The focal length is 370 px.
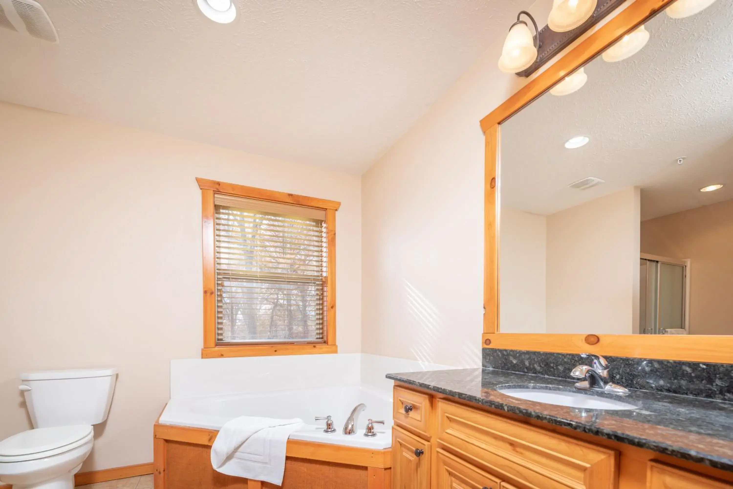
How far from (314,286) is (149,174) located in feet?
4.98

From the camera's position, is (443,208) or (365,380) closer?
(443,208)

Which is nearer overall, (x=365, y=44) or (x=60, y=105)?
(x=365, y=44)

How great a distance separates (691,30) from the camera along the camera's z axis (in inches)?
42.4

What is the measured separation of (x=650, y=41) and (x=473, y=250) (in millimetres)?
1063

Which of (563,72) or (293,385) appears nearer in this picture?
(563,72)

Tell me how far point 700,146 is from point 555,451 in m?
0.98

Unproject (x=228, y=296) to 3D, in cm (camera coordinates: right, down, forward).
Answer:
(-107, 40, 288)

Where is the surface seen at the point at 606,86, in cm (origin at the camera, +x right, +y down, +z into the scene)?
(85, -55, 131)

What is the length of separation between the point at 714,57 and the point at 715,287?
2.11 ft

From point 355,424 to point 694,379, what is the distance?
1.97 metres

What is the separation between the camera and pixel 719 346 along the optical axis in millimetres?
1005

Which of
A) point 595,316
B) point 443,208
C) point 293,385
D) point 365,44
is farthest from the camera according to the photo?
point 293,385

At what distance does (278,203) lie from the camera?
3.13m

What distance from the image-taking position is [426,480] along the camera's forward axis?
1281 mm

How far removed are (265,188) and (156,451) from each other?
6.35ft

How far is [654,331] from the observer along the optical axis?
1.15 metres

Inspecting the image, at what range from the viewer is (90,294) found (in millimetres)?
2488

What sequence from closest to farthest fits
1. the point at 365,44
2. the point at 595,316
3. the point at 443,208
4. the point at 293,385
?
the point at 595,316 → the point at 365,44 → the point at 443,208 → the point at 293,385

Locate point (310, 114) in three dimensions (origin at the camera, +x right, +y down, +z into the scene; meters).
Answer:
(-0.37, -0.86, 2.47)

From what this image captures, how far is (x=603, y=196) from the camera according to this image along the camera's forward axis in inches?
53.9

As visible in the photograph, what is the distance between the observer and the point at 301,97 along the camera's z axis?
2289mm

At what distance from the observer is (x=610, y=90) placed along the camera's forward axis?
130cm
